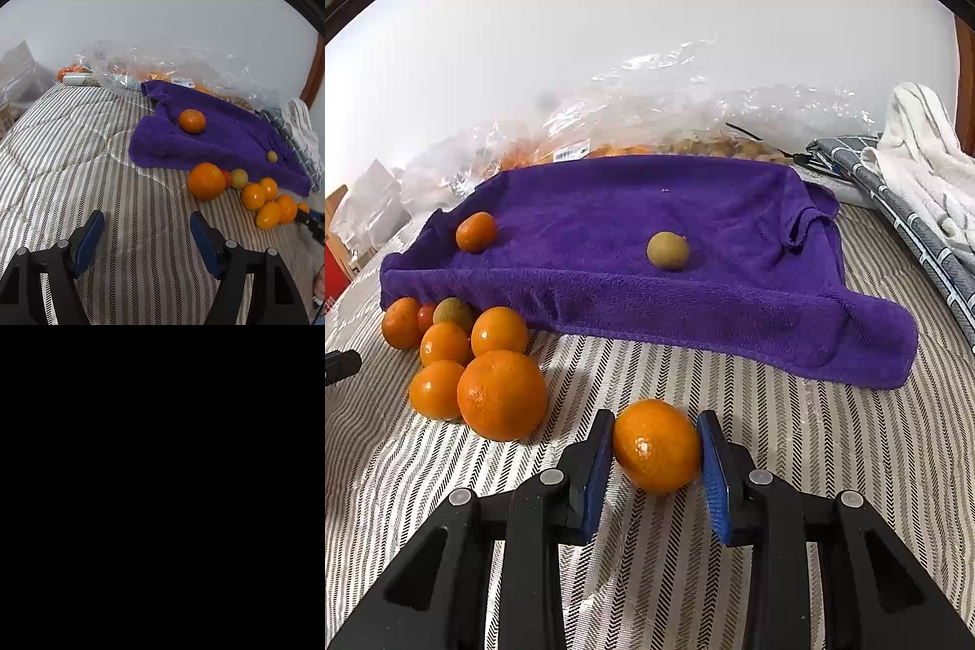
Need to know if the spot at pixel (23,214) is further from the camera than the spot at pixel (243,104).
No

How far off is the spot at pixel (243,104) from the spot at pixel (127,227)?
46.4 cm

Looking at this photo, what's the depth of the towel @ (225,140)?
24.7 cm

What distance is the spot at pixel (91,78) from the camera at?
26.7 cm

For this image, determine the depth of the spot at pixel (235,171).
17.0 cm

